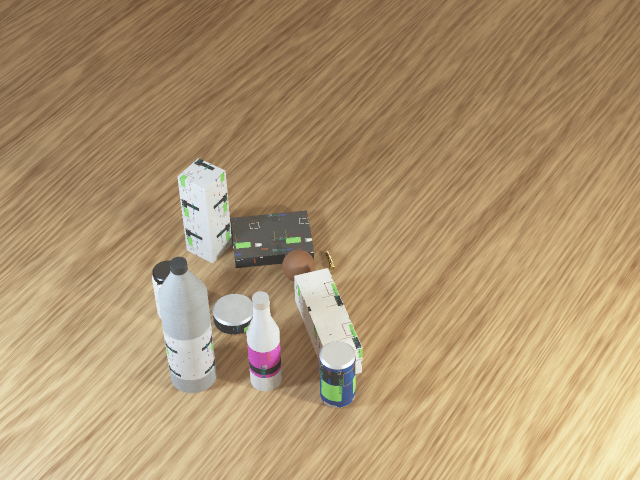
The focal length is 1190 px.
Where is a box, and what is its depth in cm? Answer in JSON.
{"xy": [325, 312], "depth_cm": 229.9}
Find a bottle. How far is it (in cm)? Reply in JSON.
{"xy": [263, 346], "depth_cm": 216.6}
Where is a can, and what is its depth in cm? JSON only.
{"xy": [337, 374], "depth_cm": 215.5}
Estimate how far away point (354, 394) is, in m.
2.234
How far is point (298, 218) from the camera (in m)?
2.550
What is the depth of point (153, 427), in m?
2.203
